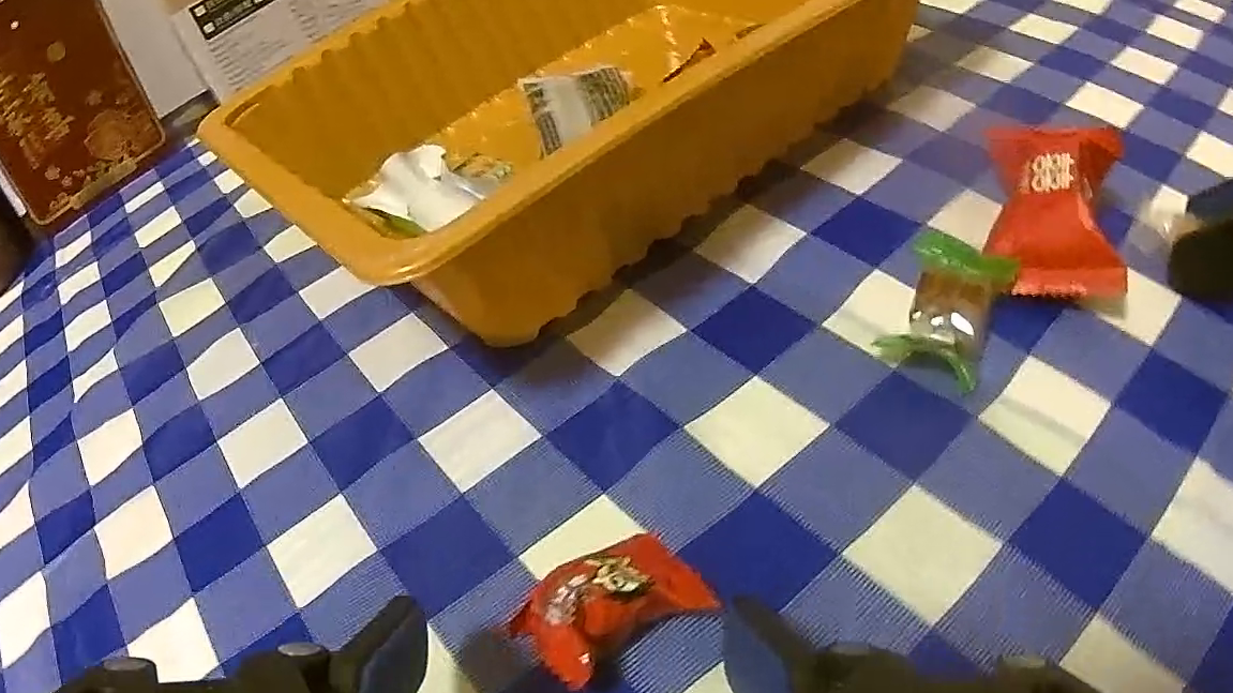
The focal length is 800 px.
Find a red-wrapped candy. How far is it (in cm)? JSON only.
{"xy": [584, 613], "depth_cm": 16.6}
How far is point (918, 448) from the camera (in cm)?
19.1
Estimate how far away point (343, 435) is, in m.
0.245
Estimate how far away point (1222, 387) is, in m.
0.169
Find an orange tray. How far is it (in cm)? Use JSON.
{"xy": [798, 18], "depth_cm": 22.2}
